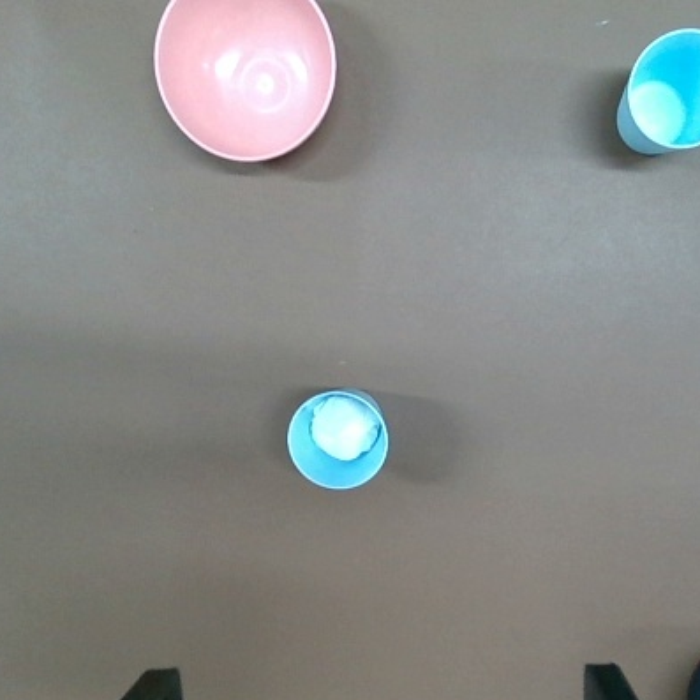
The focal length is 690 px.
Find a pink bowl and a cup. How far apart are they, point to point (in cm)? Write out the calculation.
Pink bowl: pixel (244, 66), depth: about 53.4 cm
Cup: pixel (679, 101), depth: about 53.1 cm
Difference across the image: about 34.3 cm
Depth difference = 53.4 - 53.1 = 0.3 cm
Distance = sqrt(difference across the image^2 + depth difference^2) = sqrt(34.3^2 + 0.3^2) = 34.3 cm
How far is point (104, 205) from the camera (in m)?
0.570
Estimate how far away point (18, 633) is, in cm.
65.9
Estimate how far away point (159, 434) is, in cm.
61.0
